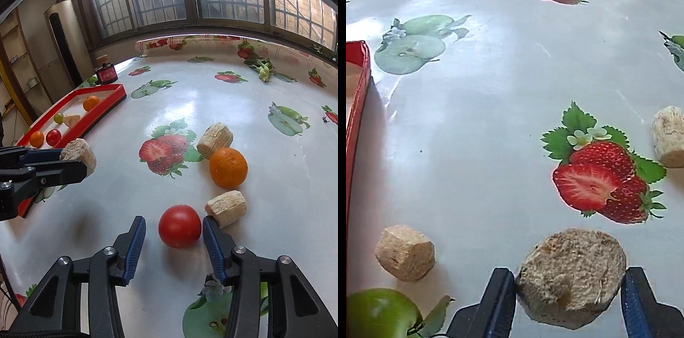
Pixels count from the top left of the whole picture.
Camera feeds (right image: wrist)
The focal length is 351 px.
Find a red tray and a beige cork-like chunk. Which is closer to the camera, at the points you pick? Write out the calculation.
Red tray: pixel (349, 156), depth ~ 16.1 cm
Beige cork-like chunk: pixel (570, 276), depth ~ 10.9 cm
Comparison: 10.9 < 16.1
Closer: beige cork-like chunk
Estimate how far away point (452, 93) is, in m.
0.23
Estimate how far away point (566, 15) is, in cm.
31.5
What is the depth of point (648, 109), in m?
0.26
